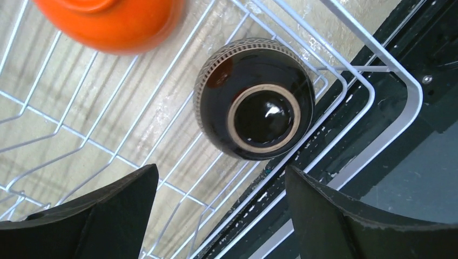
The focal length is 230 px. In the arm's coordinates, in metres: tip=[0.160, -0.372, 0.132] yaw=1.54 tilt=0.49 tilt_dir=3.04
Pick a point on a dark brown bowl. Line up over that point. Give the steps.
Dark brown bowl: pixel (255, 94)
Going straight down, the gripper lands at: (220, 145)
Gap right in the picture ≈ 0.024 m
Gap up in the picture ≈ 0.042 m
Picture right, in the arm's axes = (cos(yaw), sin(yaw)) = (cos(1.54), sin(1.54)) = (0.031, 1.000)
Picture up, in the arm's axes = (-sin(yaw), cos(yaw)) = (-1.000, 0.031)
Move = gap right × picture right + gap up × picture up = 0.024 × (0.031, 1.000) + 0.042 × (-1.000, 0.031) = (-0.041, 0.025) m
Target = tip + move = (0.160, -0.372) + (-0.041, 0.025) = (0.119, -0.347) m
Distance to move = √((-0.041)² + 0.025²) = 0.048 m
Lined up already (within 0.02 m)? 0.048 ≥ 0.02, so no
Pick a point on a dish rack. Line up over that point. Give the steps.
Dish rack: pixel (61, 148)
Going straight down, the gripper lands at: (220, 145)
Gap right in the picture ≈ -0.186 m
Gap up in the picture ≈ -0.041 m
Picture right, in the arm's axes = (cos(yaw), sin(yaw)) = (cos(1.54), sin(1.54)) = (0.031, 1.000)
Picture up, in the arm's axes = (-sin(yaw), cos(yaw)) = (-1.000, 0.031)
Move = gap right × picture right + gap up × picture up = -0.186 × (0.031, 1.000) + (-0.041) × (-1.000, 0.031) = (0.035, -0.187) m
Target = tip + move = (0.160, -0.372) + (0.035, -0.187) = (0.195, -0.559) m
Distance to move = √(0.035² + (-0.187)²) = 0.190 m
Lined up already (within 0.02 m)? 0.190 ≥ 0.02, so no
